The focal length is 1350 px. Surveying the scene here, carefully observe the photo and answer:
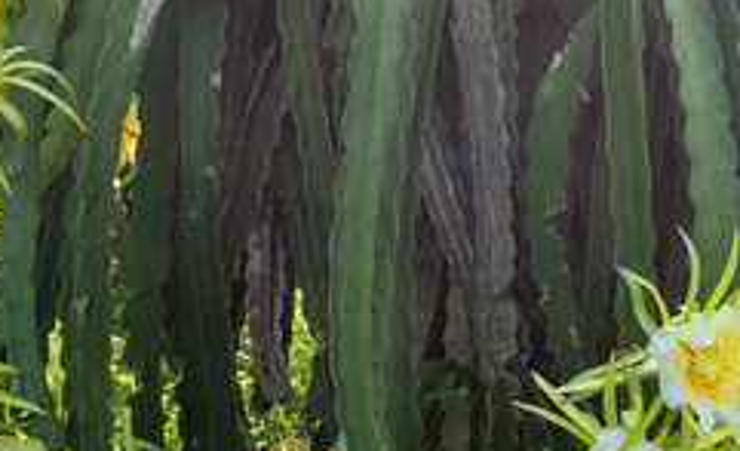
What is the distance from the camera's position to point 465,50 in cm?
112

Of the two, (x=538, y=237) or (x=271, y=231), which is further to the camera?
(x=271, y=231)

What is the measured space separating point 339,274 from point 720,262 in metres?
0.26

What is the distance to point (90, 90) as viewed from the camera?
1.03m

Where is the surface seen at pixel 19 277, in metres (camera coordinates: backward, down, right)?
(-0.98, 0.04, -0.25)

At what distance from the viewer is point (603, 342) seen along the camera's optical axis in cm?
113

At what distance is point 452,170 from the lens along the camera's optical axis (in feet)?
3.85

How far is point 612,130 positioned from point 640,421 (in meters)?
0.24

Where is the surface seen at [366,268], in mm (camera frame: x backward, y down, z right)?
(-925, 29, -1)

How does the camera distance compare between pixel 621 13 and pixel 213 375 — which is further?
pixel 213 375

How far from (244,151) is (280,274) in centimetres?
18

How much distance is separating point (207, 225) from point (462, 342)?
0.25 m

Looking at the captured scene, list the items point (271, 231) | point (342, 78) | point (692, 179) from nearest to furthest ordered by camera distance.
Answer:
point (692, 179) < point (342, 78) < point (271, 231)

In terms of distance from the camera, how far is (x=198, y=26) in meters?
1.15

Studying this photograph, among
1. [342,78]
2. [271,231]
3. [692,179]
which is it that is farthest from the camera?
[271,231]

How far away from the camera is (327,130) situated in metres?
1.11

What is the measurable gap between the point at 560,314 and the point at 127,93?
1.20 ft

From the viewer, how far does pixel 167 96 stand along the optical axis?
114 cm

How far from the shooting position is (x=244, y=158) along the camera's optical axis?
125cm

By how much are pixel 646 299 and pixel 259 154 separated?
1.31 feet

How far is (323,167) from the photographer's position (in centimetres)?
110

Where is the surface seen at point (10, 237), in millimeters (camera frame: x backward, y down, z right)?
(-979, 9, -251)
